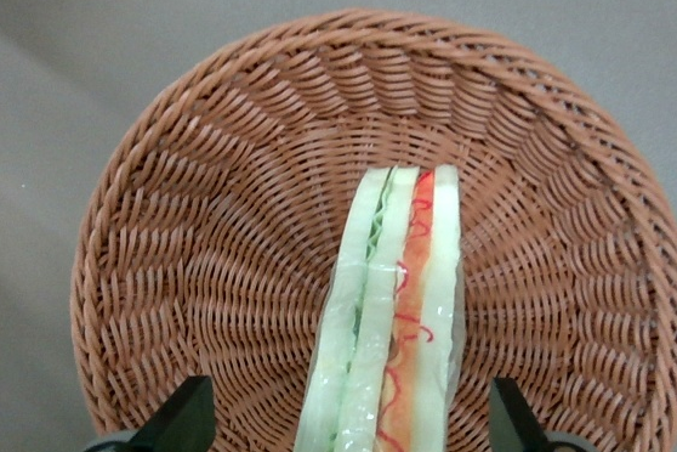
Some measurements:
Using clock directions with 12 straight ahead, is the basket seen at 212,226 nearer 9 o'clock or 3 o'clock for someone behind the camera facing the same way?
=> 9 o'clock
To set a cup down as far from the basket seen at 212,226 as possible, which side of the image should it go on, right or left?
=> right
